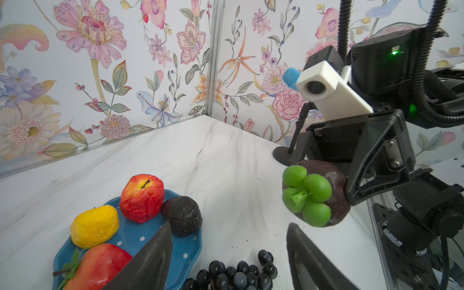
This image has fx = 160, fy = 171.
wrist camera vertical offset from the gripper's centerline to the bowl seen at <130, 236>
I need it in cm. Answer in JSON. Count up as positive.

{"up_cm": -16.3}

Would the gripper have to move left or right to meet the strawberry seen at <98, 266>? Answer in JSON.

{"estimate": "left"}

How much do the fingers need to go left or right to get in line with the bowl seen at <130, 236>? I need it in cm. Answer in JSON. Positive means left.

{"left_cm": 16.3}

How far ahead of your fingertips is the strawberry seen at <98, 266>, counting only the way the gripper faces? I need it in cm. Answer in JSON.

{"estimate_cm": 4.3}

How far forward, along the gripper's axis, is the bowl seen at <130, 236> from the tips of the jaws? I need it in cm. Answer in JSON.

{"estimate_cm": 11.0}

